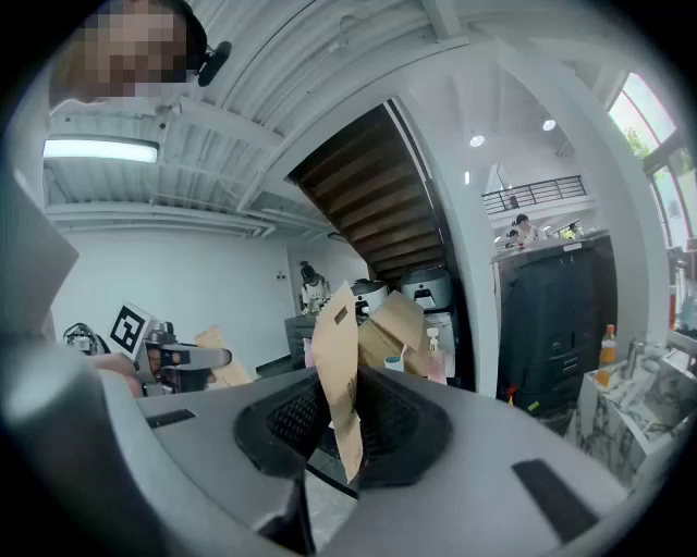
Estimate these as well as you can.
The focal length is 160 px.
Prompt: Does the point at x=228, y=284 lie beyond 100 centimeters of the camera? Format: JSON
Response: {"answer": true}

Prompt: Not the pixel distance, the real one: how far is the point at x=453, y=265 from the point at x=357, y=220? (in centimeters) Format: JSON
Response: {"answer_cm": 166}

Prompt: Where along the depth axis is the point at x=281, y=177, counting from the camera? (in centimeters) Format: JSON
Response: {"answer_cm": 162}

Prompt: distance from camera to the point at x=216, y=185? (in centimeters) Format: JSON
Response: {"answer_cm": 161}

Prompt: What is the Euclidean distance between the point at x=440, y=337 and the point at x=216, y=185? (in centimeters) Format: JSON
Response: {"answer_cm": 300}

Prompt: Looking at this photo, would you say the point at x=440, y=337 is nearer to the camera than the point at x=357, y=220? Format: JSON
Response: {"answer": true}

